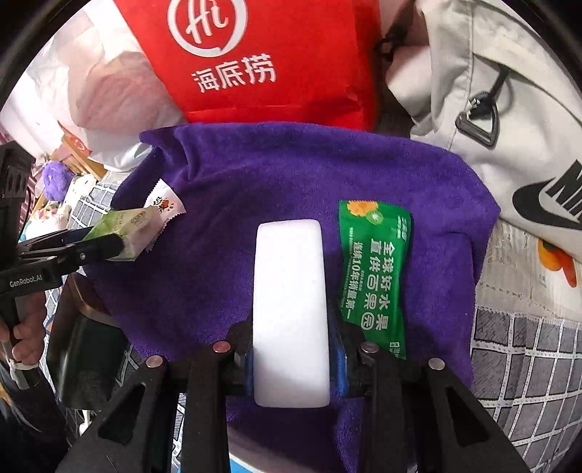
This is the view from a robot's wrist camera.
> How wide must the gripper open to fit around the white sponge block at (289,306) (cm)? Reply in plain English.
To grasp the white sponge block at (289,306), the gripper must open about 3.1 centimeters.
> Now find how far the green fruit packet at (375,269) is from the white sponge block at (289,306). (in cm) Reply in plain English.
The 3D distance between the white sponge block at (289,306) and the green fruit packet at (375,269) comes to 6.9 centimeters.
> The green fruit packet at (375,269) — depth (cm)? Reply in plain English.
The camera's distance to the green fruit packet at (375,269) comes out to 13.4 centimeters.
